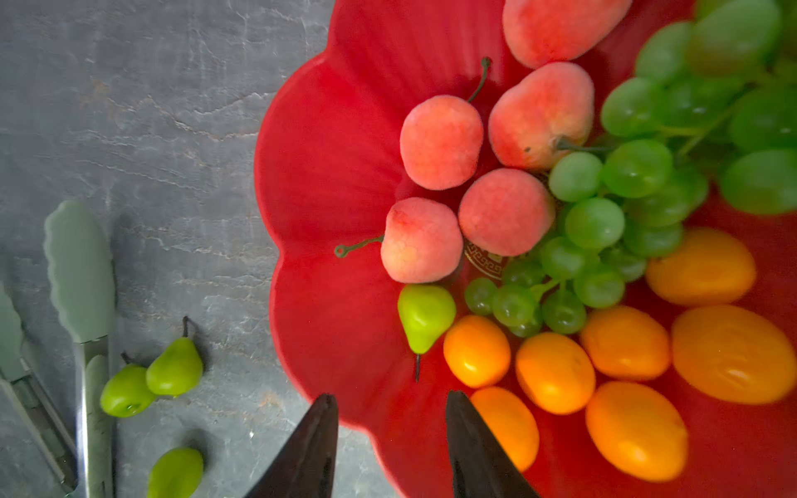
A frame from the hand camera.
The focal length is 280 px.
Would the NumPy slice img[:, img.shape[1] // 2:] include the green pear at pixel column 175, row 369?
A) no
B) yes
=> A) no
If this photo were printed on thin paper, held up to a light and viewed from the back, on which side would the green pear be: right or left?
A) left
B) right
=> B) right
